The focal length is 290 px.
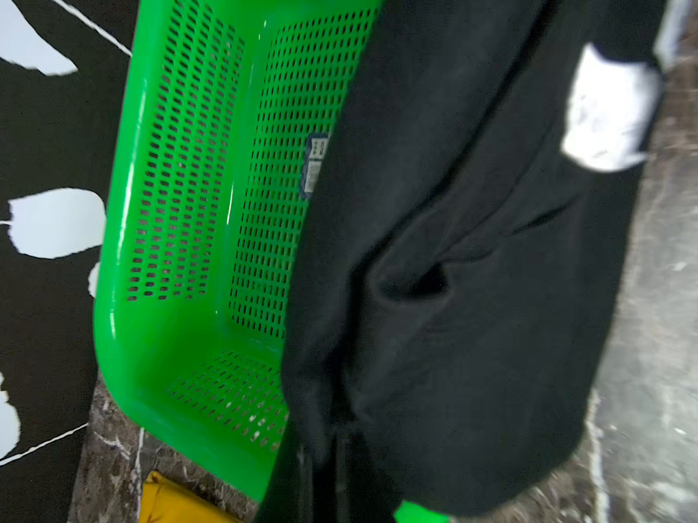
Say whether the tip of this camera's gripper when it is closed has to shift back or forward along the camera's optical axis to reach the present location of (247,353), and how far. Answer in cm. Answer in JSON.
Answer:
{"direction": "forward", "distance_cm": 16.3}

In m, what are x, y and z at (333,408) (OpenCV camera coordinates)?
(-0.005, 0.041, 0.088)

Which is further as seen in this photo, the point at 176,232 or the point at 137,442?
the point at 137,442

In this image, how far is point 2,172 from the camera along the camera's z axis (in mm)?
240

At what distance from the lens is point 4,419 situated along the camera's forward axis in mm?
276

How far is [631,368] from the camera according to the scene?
0.188m

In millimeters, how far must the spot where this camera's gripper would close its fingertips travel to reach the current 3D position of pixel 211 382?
172

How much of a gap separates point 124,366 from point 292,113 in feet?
0.783

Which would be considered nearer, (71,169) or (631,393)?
(631,393)

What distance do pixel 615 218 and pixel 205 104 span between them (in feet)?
0.993

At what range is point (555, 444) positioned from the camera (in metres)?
0.183

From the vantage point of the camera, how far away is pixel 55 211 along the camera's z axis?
0.280m

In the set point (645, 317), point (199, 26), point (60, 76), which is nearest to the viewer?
point (645, 317)

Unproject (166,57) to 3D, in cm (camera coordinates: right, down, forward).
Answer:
(-13.9, -14.6, 21.0)

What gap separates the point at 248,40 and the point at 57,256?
0.289 m

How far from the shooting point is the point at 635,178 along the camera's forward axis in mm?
180

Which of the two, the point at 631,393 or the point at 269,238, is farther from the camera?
the point at 269,238

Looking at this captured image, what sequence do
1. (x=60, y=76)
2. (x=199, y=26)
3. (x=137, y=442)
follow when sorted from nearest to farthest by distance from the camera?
(x=199, y=26) < (x=60, y=76) < (x=137, y=442)

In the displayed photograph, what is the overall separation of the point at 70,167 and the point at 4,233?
8.3cm

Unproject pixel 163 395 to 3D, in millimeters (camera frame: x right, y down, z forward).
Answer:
(-138, 93, 209)

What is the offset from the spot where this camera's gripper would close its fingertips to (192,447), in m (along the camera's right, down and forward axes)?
(-0.095, 0.065, 0.090)

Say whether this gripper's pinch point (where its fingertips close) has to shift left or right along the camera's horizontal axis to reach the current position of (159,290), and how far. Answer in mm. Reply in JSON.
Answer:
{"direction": "left", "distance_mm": 153}

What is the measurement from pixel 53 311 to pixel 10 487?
185 millimetres

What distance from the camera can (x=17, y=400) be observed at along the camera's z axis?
28.2 cm

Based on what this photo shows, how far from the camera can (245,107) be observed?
11.02 inches

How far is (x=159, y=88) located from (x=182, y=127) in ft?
0.097

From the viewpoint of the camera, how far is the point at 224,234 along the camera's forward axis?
0.933 ft
